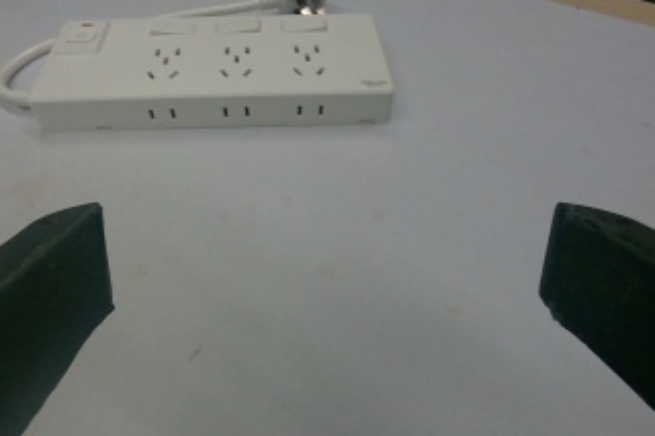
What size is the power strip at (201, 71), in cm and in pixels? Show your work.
Real span ≈ 21.3 cm
Edge pixels: (37, 76), (387, 67)
Apparent span = √((387 − 37)² + (76 − 67)²) = 350 px
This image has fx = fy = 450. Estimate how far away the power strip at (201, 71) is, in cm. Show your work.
Distance from the camera = focal length × real span ÷ apparent span = 450 × 21.3 ÷ 350 = 27.4 cm
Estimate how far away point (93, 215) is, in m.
0.083
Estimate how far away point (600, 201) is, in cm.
23.2
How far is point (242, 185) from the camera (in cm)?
24.3
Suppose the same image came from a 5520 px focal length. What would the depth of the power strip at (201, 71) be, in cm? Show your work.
Distance from the camera = focal length × real span ÷ apparent span = 5520 × 21.3 ÷ 350 = 335.9 cm
